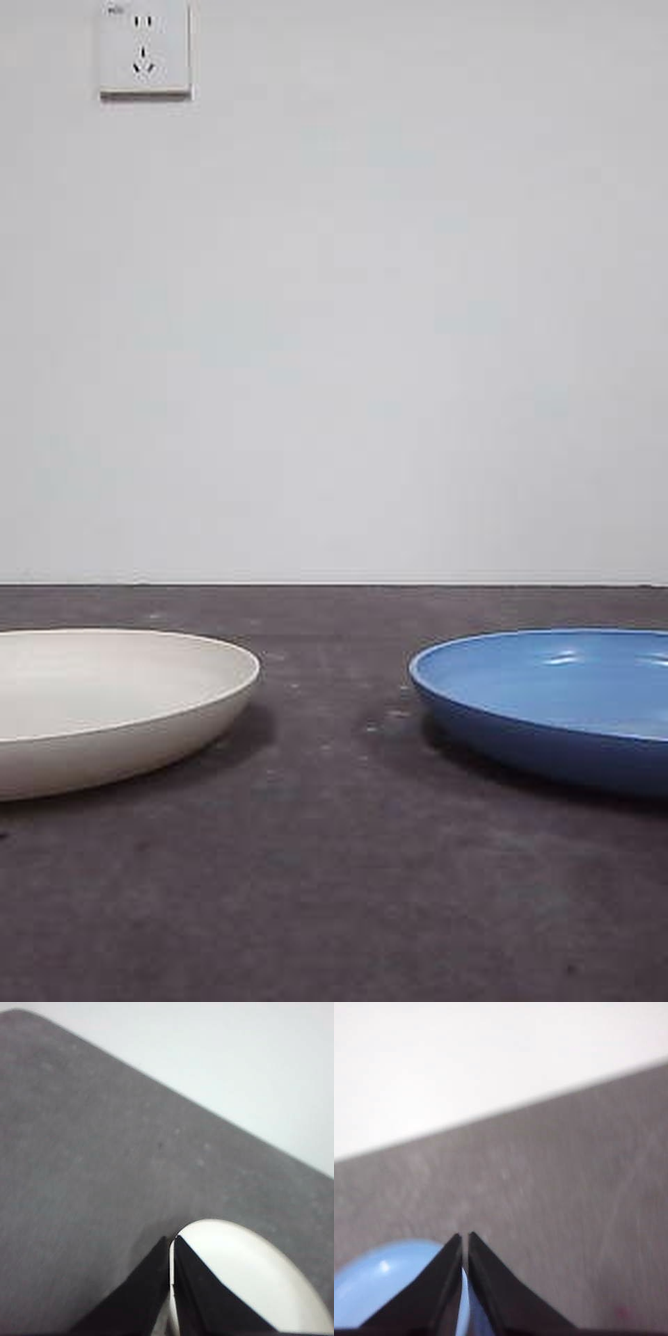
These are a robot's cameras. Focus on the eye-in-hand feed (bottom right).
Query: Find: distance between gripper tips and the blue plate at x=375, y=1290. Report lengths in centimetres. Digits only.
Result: 28.1
